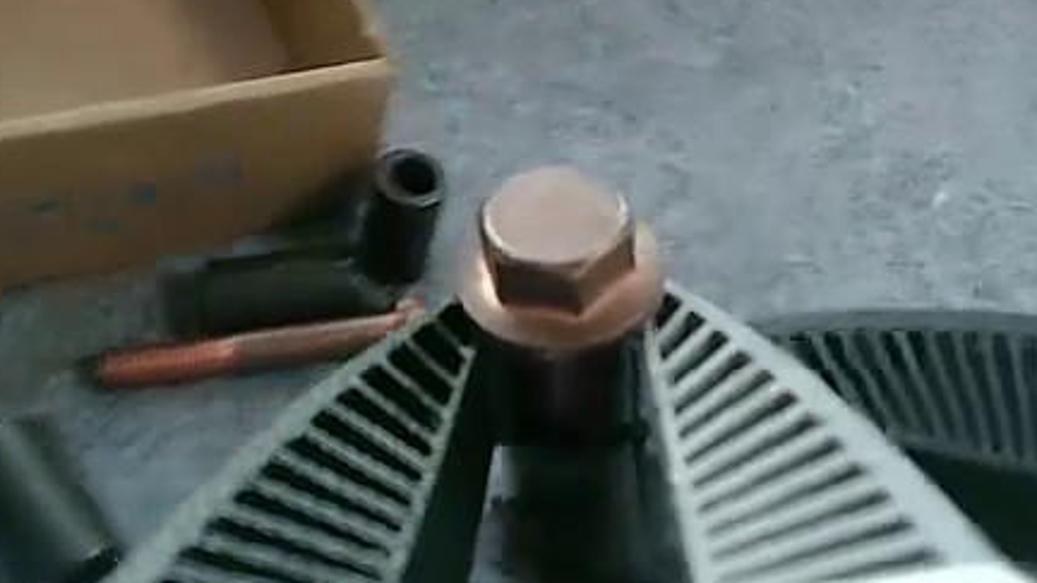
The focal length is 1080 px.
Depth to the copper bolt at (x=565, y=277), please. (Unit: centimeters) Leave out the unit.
10.2

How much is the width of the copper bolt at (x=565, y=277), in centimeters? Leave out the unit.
1.9

